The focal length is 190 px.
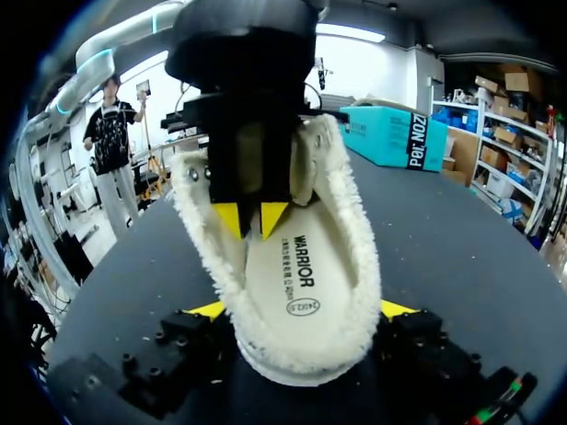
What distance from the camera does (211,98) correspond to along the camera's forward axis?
10.2cm

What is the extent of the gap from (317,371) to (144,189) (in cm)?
269.3

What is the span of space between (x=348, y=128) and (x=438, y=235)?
0.517 metres

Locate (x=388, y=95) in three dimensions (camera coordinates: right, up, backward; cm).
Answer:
(195.6, 234.0, -283.1)

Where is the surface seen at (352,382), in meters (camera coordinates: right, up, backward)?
(0.034, -0.088, -0.066)

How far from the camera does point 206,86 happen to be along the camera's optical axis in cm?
9.7

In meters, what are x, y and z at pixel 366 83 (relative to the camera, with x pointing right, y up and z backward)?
(1.449, 2.429, -2.733)

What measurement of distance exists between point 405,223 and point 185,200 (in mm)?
222

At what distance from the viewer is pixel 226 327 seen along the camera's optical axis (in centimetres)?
7.7

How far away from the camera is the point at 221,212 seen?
0.143 m

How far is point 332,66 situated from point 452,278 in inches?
145.24

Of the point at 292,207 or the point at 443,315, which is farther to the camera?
the point at 292,207

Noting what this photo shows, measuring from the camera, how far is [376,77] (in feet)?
8.768

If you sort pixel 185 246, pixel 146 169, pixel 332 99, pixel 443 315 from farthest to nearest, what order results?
pixel 332 99 → pixel 146 169 → pixel 185 246 → pixel 443 315

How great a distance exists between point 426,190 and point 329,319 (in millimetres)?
336

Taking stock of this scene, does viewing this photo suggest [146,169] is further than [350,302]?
Yes

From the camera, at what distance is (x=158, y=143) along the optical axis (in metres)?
2.822

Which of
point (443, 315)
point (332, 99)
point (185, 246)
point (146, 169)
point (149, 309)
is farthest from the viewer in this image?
point (332, 99)

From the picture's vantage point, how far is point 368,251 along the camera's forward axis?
0.271ft

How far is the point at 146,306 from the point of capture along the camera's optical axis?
11.2cm

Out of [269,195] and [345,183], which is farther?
[269,195]

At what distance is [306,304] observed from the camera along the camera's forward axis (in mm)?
89

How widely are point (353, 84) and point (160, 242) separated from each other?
373.6cm
